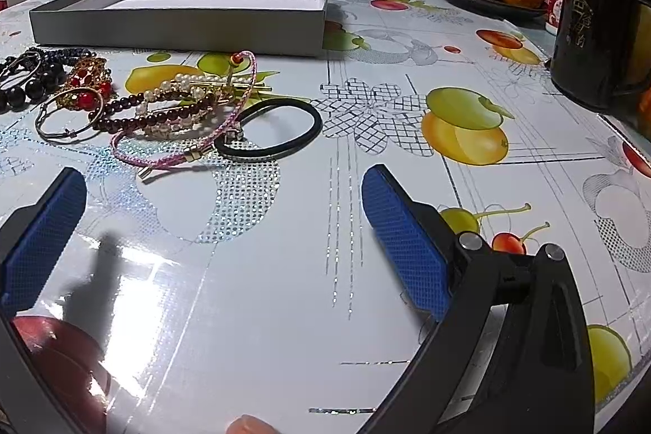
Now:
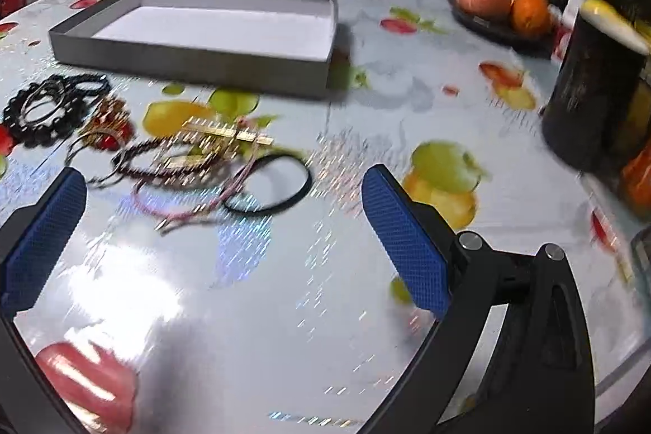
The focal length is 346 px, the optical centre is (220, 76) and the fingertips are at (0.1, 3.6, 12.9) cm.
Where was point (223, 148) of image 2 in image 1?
[215, 93]
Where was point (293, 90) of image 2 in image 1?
[288, 51]
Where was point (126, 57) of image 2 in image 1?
[108, 31]
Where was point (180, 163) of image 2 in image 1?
[166, 110]
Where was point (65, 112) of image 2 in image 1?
[40, 77]
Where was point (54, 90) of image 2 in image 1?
[31, 61]
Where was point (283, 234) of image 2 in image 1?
[293, 176]
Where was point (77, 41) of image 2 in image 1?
[58, 17]
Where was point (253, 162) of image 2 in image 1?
[251, 108]
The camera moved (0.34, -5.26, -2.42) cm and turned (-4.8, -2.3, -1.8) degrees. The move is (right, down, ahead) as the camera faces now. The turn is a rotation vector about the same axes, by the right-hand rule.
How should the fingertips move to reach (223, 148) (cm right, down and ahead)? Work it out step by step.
Match in image 1: (215, 93)
Lens distortion: small
Without the rotation = (215, 93) rotated by (4.8, 2.3, 1.8) degrees = (229, 64)
Disparity in y = 64 − 148 = -84 px
Pixels from centre = 64 − 76 = -12 px
Depth = (focal length × move down − pixels from centre × move ahead) ÷ disparity = (346 × (-5.26) − (-12) × (-2.42)) ÷ (-84) = (-1819.96 − 29.04) ÷ (-84) = -1849 ÷ (-84) = 22.0 cm
Right of the camera = (x − centre x) × depth ÷ focal length = (223 − 220) × 22.0 ÷ 346 = 0.2 cm
Down from the camera = (y − centre y) × depth ÷ focal length = (148 − 76) × 22.0 ÷ 346 = 4.6 cm
From the fingertips = (right, down, depth) − fingertips = (0.2, 4.6, 22.0) − (0.1, 3.6, 12.9) = (0.1, 1.0, 9.1) cm
Between the fingers? no
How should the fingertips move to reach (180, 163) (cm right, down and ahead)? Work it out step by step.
Match in image 1: (166, 110)
Lens distortion: small
Without the rotation = (166, 110) rotated by (4.8, 2.3, 1.8) degrees = (180, 79)
Disparity in y = 79 − 163 = -84 px
Pixels from centre = 79 − 76 = 3 px
Depth = (focal length × move down − pixels from centre × move ahead) ÷ disparity = (346 × (-5.26) − 3 × (-2.42)) ÷ (-84) = (-1819.96 − (-7.26)) ÷ (-84) = -1812.7 ÷ (-84) = 21.6 cm
Right of the camera = (x − centre x) × depth ÷ focal length = (180 − 220) × 21.6 ÷ 346 = -2.5 cm
Down from the camera = (y − centre y) × depth ÷ focal length = (163 − 76) × 21.6 ÷ 346 = 5.4 cm
From the fingertips = (right, down, depth) − fingertips = (-2.5, 5.4, 21.6) − (0.1, 3.6, 12.9) = (-2.6, 1.8, 8.7) cm
Between the fingers? no
